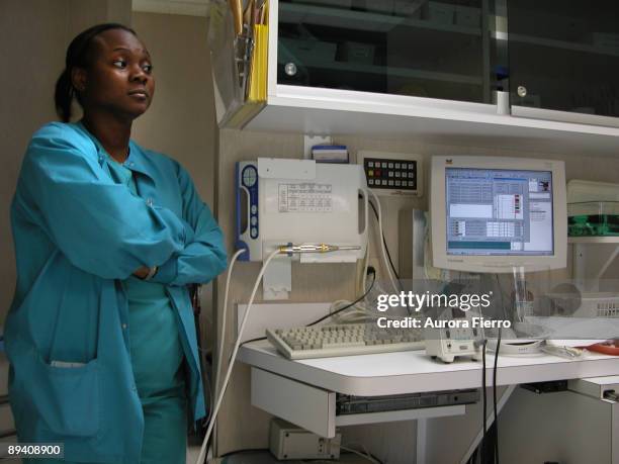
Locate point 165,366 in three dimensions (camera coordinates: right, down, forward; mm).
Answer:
(-331, 309, 1298)

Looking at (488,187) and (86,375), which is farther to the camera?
(488,187)

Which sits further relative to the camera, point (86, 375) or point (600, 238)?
point (600, 238)

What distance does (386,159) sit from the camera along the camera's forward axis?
5.83 feet

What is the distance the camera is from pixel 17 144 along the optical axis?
2201mm

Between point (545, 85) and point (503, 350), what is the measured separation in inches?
30.9

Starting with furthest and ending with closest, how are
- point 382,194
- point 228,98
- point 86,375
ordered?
point 382,194 > point 228,98 > point 86,375

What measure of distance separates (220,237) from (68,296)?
40 cm

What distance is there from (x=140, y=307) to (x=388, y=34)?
97 cm

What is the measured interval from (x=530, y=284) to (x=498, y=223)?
0.23 metres

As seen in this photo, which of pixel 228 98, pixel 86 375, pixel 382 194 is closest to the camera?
pixel 86 375

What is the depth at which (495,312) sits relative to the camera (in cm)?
143

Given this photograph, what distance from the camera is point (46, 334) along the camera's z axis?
1.18m

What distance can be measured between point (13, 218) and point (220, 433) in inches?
32.0

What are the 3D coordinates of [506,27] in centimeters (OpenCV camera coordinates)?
(56, -58, 161)

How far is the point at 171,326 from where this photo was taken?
1.32m

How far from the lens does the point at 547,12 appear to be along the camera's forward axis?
1.68m

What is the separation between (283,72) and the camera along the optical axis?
1359 mm

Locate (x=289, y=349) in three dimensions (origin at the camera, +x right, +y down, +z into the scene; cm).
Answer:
(-4, 27, 128)

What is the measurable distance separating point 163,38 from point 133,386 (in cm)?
249

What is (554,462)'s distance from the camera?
1391 millimetres

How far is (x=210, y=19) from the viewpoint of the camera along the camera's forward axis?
1.66m

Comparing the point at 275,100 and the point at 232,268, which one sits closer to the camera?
the point at 275,100
